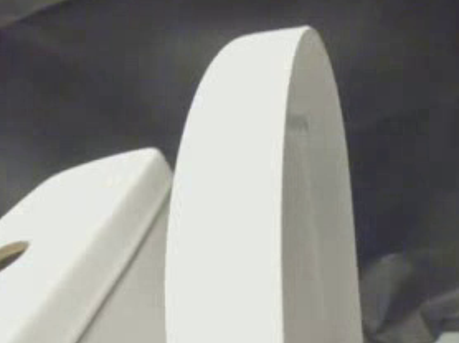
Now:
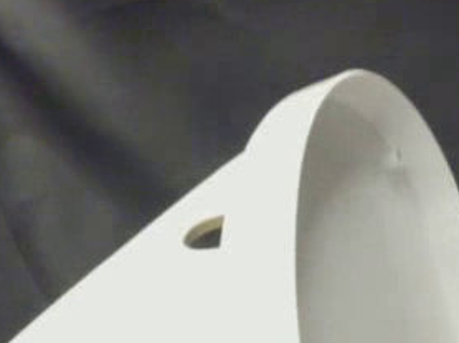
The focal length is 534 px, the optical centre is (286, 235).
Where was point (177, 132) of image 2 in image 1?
[18, 166]
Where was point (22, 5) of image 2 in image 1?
out of view
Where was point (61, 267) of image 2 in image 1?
out of view
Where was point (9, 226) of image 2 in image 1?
out of view
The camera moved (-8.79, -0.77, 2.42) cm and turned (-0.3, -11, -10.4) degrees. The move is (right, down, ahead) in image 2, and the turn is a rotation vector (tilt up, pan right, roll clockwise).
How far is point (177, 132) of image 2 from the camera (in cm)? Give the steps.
Same point in image 1: (18, 166)
Lens distortion: too large to triangulate
Estimated depth ~ 97.6 cm
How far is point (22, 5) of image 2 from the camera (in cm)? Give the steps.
Same point in image 1: out of view, so can't triangulate
Estimated depth ~ 83.0 cm
